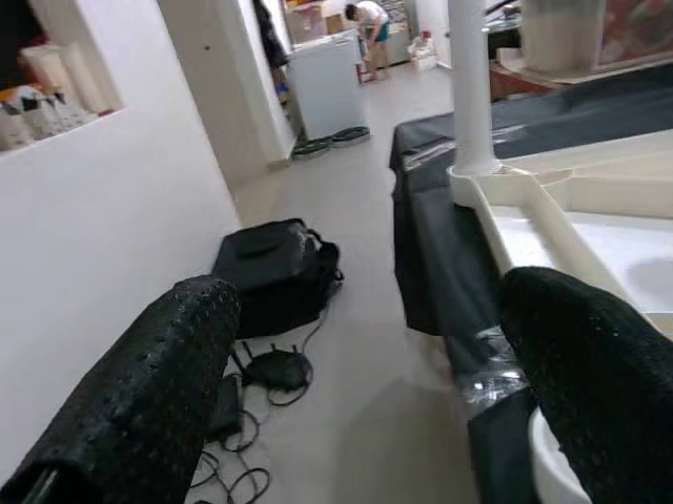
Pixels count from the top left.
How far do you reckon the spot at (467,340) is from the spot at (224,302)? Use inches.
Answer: 9.2 inches
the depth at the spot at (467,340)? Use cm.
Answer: The depth is 29.2 centimetres.
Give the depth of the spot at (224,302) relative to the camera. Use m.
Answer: 0.094 metres from the camera.
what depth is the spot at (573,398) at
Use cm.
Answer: It's about 7.3 centimetres away.
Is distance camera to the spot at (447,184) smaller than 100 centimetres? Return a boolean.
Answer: true
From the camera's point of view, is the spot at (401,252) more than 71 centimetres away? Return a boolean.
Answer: true
